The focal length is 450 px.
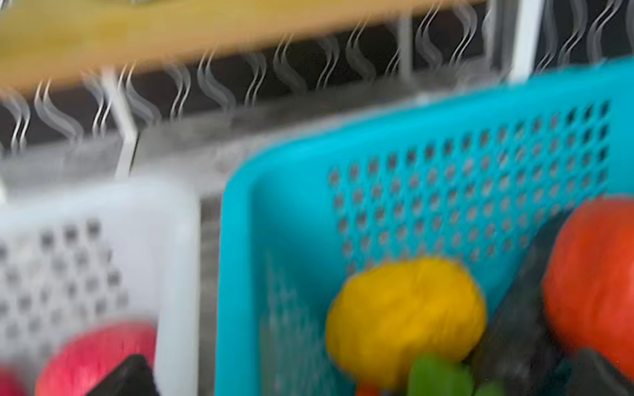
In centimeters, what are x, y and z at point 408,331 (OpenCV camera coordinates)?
(4.2, 5.5, 21.1)

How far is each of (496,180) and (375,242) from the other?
0.076 m

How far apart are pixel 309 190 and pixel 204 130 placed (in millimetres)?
249

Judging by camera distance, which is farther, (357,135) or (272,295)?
(357,135)

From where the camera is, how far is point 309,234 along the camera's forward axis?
0.795 ft

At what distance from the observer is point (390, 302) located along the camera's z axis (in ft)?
0.716

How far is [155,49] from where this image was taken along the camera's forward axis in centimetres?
20.5

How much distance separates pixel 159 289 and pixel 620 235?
0.701 feet

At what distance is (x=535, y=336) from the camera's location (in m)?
0.212

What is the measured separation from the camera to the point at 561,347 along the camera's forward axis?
213 millimetres

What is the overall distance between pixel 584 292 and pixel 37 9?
0.305 metres

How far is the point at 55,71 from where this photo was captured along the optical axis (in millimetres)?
206

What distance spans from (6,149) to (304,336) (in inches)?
18.05

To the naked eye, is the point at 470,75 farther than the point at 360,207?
Yes

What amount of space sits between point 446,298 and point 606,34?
0.285 meters

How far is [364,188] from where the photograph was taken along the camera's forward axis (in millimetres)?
238

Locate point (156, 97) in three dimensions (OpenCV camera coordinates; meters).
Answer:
(-0.168, -0.102, 0.486)

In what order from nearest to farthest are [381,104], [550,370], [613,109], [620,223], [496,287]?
[620,223] → [550,370] → [613,109] → [496,287] → [381,104]

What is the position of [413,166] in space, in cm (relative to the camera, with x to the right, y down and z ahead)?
(5.2, -1.6, 23.7)

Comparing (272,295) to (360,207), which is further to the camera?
(360,207)

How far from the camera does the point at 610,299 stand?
16.7 centimetres

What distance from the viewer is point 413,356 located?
0.691 feet

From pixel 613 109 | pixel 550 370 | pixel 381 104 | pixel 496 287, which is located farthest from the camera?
pixel 381 104
